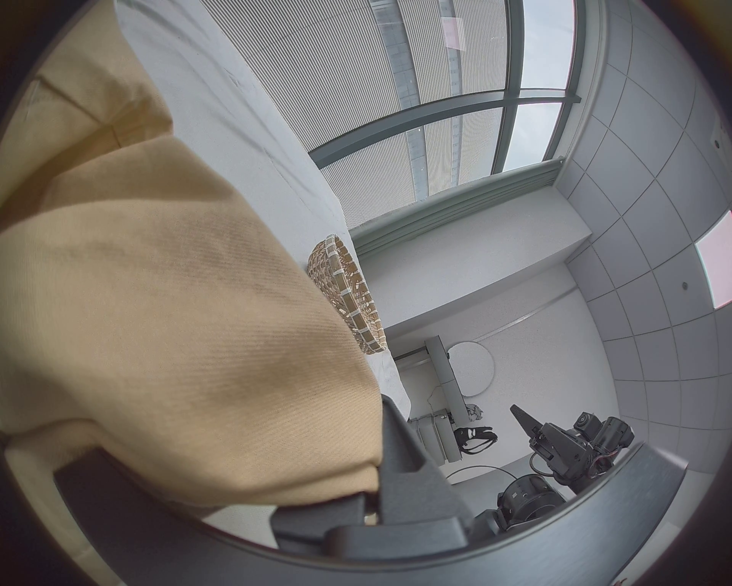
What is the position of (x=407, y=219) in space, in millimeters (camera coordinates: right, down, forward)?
(385, -659, 1704)

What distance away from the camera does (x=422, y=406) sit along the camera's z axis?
211.3cm

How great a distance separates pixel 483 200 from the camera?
5.630 ft

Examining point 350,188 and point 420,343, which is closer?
point 350,188

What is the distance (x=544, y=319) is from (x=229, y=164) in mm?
3148

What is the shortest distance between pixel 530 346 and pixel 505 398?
71.5 centimetres

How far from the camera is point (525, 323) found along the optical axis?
2.069 metres

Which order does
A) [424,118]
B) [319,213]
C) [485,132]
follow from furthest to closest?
[485,132] > [424,118] > [319,213]

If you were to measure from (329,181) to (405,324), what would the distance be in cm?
142.4

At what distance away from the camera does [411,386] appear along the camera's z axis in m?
2.217

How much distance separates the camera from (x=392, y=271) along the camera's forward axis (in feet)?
6.410

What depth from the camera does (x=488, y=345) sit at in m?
2.136

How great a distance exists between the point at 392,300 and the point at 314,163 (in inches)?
52.02

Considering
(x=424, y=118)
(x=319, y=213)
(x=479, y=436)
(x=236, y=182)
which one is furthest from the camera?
(x=479, y=436)

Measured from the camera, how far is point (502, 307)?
219.2cm

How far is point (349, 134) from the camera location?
106.3 centimetres

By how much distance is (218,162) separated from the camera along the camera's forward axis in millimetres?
216

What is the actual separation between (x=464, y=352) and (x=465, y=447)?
1.115 meters

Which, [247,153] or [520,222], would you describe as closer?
[247,153]

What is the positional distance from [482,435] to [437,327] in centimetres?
133.8

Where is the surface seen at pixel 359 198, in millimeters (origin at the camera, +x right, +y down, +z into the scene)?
(-43, -751, 1477)

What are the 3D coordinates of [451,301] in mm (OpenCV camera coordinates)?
(795, 80, 1736)
